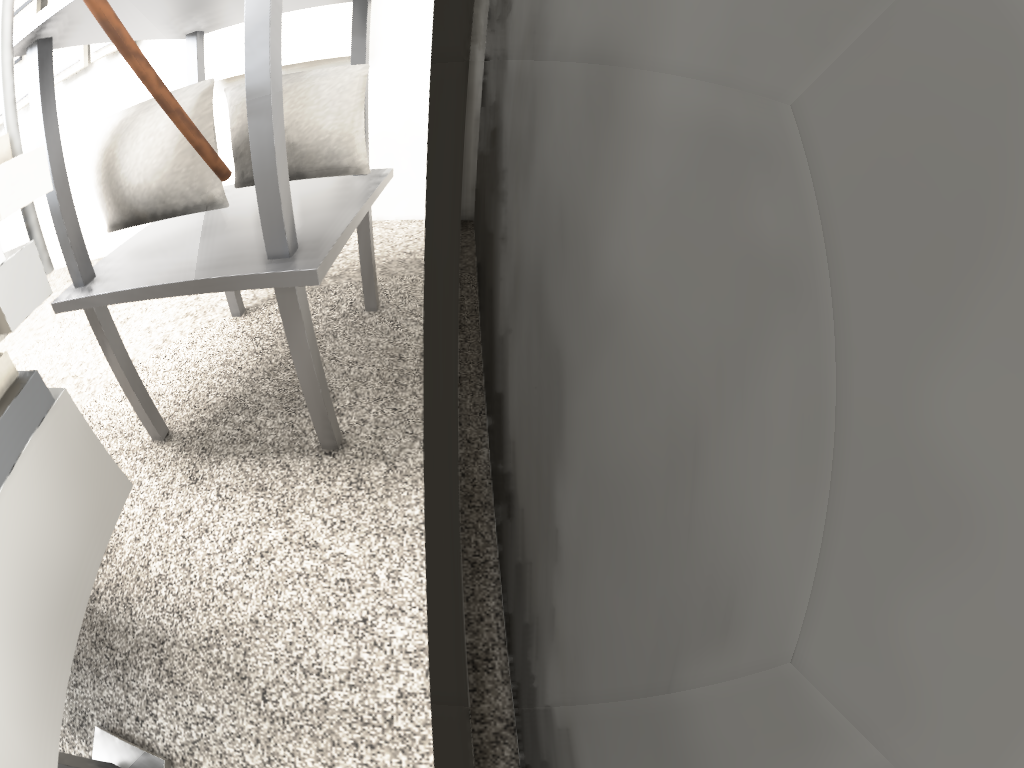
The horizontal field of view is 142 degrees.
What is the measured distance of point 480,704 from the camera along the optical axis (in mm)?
723

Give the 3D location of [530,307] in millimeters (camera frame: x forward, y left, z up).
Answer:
(561, -25, 105)

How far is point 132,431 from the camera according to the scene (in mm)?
1142

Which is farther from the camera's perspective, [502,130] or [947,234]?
[502,130]

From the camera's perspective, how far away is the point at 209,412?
4.203ft

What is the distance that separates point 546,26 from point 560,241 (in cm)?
33.7

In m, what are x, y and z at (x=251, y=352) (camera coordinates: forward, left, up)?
(1.570, 1.152, 0.139)

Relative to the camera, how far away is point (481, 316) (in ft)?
5.771

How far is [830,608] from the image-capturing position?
0.079 meters

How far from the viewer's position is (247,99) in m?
0.560

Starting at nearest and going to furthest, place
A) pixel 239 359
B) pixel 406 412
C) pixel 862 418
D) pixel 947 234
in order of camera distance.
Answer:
pixel 947 234 < pixel 862 418 < pixel 406 412 < pixel 239 359

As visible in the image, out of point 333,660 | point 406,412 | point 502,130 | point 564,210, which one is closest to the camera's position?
point 564,210

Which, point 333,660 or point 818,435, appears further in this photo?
point 333,660

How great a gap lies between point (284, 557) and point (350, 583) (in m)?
0.209

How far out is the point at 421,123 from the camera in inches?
95.69

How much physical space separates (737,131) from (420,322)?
179.3 centimetres

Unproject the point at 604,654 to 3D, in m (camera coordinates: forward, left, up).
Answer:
(0.248, -0.067, -0.195)

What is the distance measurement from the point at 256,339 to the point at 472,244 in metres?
1.493

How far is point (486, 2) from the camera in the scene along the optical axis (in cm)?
188.4

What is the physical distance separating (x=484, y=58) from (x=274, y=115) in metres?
2.276

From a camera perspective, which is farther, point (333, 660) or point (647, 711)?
point (333, 660)

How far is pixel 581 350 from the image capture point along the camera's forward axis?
329 mm

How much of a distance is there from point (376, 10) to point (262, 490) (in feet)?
9.499
